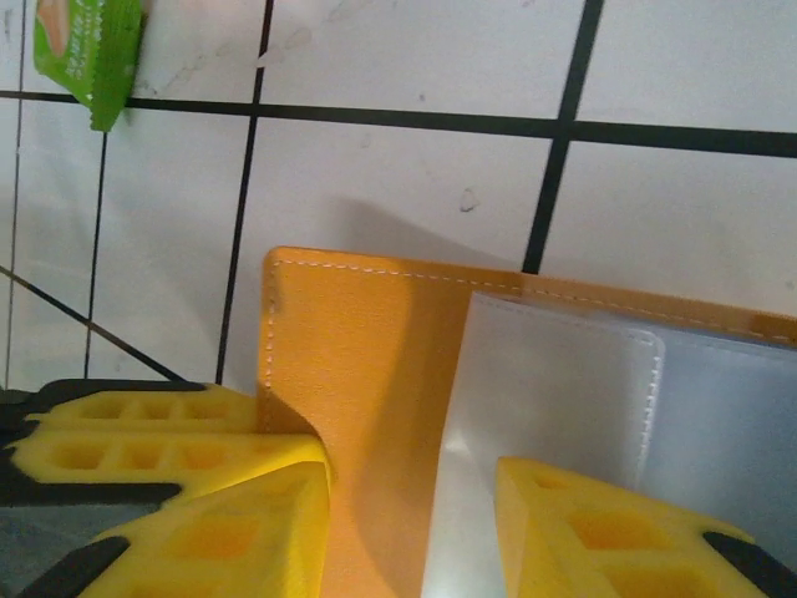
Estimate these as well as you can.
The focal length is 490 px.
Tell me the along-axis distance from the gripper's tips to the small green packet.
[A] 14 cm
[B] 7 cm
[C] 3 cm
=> [A]
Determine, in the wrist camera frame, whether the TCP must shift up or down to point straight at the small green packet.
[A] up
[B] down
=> [A]
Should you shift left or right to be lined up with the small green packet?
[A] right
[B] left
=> [B]
